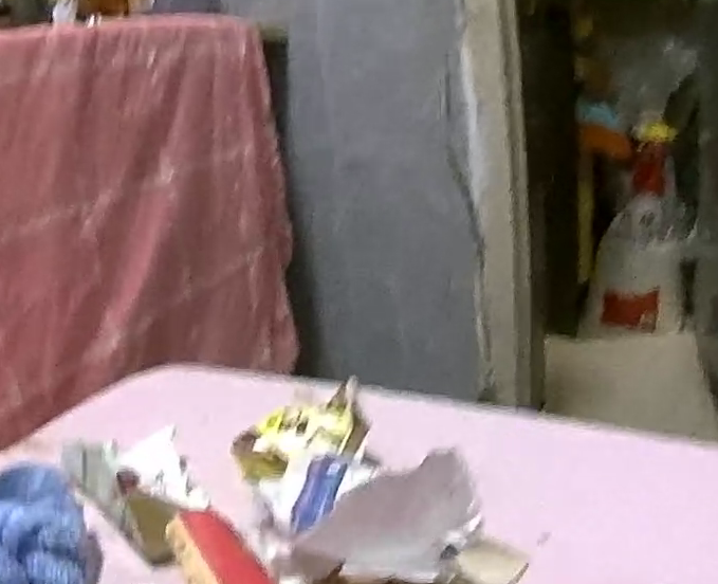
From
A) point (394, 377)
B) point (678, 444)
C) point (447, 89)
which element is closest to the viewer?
point (678, 444)

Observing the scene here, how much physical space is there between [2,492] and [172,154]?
1.287 ft

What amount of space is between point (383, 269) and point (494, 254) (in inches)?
5.35

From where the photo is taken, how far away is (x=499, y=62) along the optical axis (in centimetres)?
67.1

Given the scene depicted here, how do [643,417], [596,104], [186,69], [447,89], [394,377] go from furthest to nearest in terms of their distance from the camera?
1. [596,104]
2. [643,417]
3. [394,377]
4. [447,89]
5. [186,69]

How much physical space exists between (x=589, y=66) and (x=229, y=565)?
5.219 ft

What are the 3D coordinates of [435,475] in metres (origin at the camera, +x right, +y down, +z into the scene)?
(0.021, 0.050, 0.173)

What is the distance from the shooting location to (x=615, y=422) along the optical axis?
1.17 metres

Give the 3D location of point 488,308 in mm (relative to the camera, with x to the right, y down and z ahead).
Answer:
(153, 18, 765)

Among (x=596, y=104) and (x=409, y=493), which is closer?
(x=409, y=493)

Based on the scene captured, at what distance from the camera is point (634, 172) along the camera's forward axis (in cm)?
149.4

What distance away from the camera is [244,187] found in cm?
65.0

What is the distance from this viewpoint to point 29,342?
0.41m

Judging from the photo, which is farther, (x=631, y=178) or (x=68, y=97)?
(x=631, y=178)

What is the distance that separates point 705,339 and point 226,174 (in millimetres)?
1108

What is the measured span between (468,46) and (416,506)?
1.995ft

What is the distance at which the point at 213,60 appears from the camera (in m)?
0.60

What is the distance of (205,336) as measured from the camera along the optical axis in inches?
23.27

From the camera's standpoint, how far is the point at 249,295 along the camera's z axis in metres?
0.66

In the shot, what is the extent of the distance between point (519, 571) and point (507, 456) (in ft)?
0.26

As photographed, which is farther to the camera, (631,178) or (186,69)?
(631,178)

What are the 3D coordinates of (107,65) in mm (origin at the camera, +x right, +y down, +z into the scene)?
(-199, -188, 473)

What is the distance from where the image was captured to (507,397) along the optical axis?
0.80 meters
